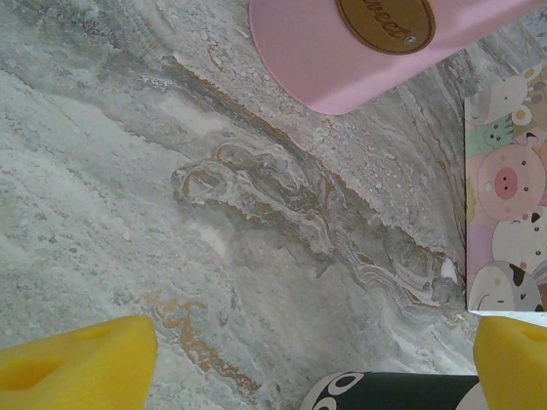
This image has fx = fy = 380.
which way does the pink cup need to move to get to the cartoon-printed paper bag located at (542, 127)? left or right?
right
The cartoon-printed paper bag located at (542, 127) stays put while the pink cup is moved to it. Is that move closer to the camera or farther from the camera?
farther
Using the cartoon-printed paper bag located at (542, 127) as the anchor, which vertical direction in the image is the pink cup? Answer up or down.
up
